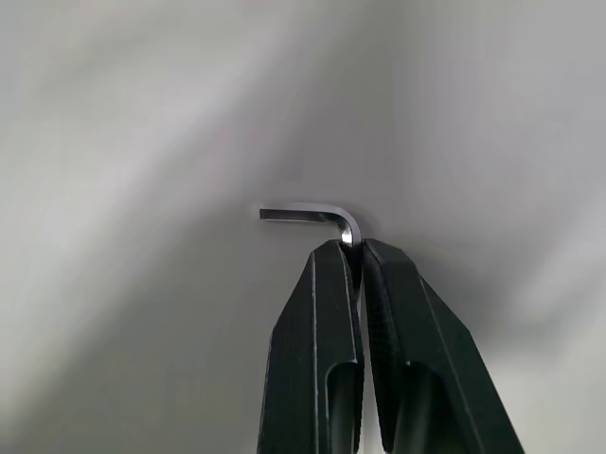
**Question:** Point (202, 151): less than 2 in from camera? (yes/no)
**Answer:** No

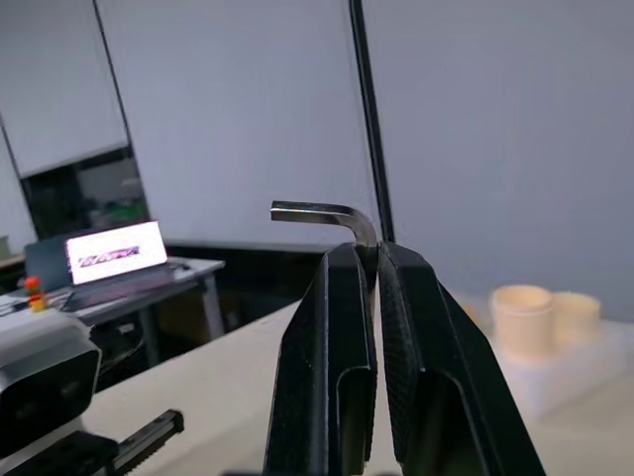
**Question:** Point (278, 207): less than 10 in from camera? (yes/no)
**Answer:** Yes

